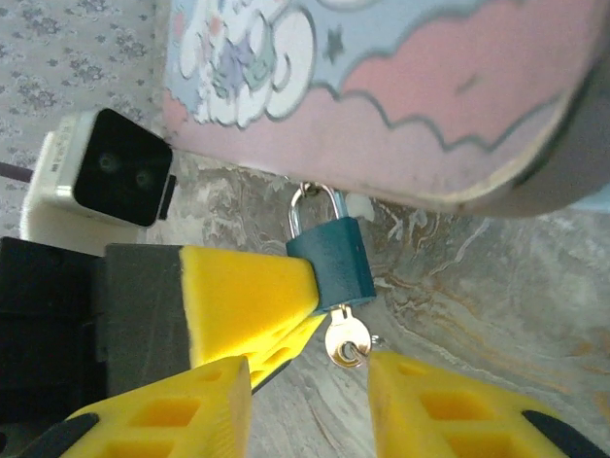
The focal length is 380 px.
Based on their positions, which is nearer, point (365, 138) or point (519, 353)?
point (365, 138)

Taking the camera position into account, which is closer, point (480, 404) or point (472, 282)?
point (480, 404)

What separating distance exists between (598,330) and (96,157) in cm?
16.3

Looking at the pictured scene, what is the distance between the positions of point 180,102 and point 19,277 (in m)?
0.079

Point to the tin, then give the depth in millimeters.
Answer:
(382, 83), 50 millimeters

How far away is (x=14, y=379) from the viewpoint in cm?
9.9

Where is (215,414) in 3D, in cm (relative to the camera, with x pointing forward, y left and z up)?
(6.5, 1.6, -3.2)

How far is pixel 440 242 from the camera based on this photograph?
0.429ft

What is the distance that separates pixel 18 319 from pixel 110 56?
0.646 meters

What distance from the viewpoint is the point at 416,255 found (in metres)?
0.140

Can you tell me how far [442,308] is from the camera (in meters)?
0.129

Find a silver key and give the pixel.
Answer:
(345,337)

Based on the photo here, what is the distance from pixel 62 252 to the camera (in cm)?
12.8

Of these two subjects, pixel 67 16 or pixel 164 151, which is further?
pixel 67 16

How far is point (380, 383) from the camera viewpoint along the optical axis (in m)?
0.082

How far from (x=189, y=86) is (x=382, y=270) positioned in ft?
0.329

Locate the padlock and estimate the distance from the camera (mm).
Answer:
(332,261), 117 mm

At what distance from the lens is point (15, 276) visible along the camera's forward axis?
113 mm

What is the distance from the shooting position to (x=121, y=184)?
0.145 metres

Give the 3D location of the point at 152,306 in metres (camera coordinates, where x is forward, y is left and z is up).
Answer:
(0.103, 0.042, -0.021)
